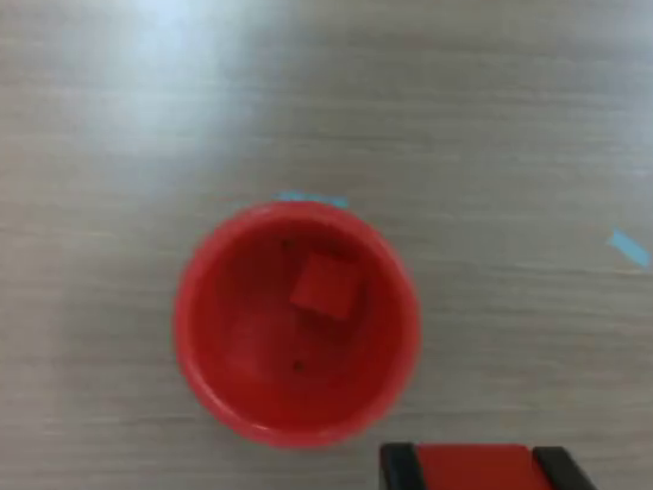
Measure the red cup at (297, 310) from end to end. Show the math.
Real size ≈ 9.3 cm
Endpoints: (297, 202), (297, 446)
Apparent size = 446 - 202 = 244 px
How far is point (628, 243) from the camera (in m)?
0.366
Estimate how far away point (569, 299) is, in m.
0.365
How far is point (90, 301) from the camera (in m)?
0.346
